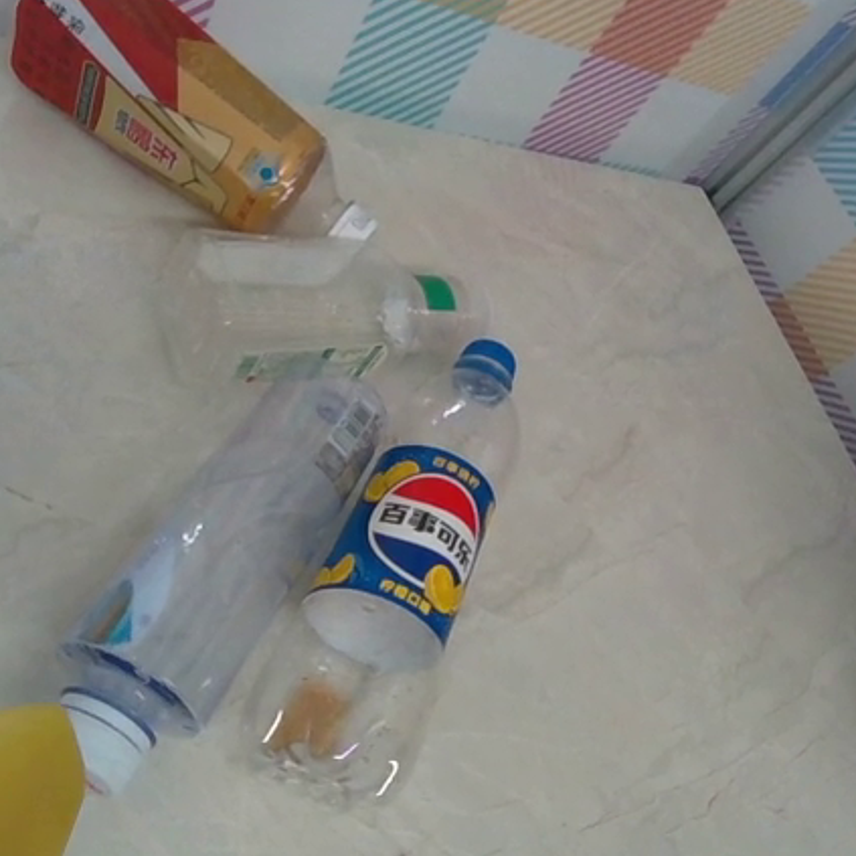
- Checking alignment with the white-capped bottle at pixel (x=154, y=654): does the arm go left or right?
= left
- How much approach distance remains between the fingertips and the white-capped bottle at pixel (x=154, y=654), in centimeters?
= 12.7
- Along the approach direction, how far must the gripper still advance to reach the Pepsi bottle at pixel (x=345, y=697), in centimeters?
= 17.9
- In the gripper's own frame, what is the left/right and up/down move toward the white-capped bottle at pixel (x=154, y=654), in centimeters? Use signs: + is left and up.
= (10.0, -9.6)
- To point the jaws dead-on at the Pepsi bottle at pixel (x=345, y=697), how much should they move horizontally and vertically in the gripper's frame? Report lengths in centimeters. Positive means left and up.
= (5.2, -16.3)
